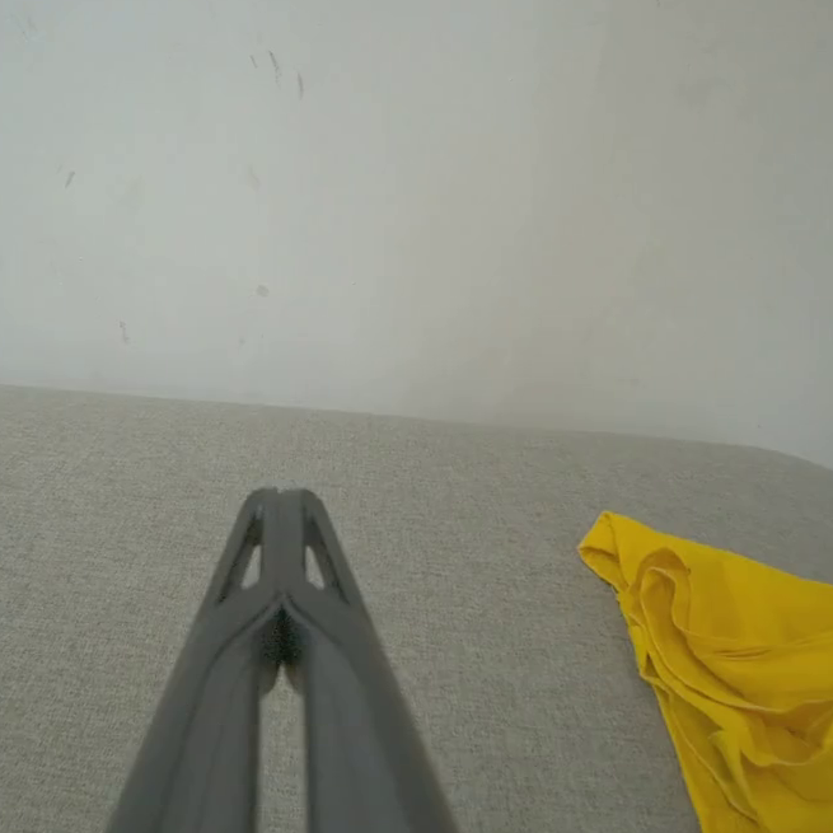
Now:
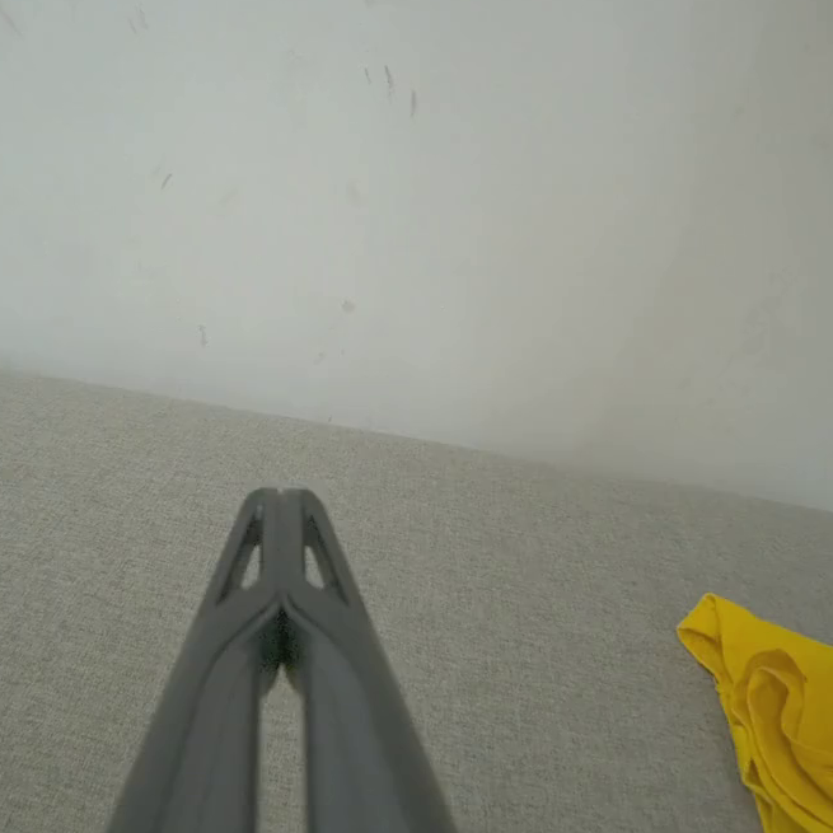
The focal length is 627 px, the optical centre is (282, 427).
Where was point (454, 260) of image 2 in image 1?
[359, 236]
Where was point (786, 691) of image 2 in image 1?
[673, 585]
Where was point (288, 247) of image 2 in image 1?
[198, 236]
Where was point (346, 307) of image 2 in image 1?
[261, 291]
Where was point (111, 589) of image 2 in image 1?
[19, 561]
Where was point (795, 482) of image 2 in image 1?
[704, 424]
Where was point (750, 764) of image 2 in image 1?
[647, 659]
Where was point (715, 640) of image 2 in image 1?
[613, 554]
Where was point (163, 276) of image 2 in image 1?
[78, 275]
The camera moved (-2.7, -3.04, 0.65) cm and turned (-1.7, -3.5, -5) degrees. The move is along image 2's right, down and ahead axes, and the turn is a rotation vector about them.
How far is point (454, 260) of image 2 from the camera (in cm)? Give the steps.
Match in image 1: (359, 236)
Lens distortion: small
Without the rotation = (359, 236) rotated by (1.7, 3.5, 5) degrees = (417, 223)
Shift in x = 417 - 454 = -37 px
Pixels from centre = 417 - 282 = 135 px
Depth = (focal length * move right - pixels from centre * move ahead) / shift = (627 * (-2.7) - 135 * 0.65) / (-37) = (-1692.9 - 87.75) / (-37) = -1780.65 / (-37) = 48.1 cm
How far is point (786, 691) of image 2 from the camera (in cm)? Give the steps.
Match in image 1: (673, 585)
Lens distortion: too large to triangulate
Estimated depth ~ 22.9 cm
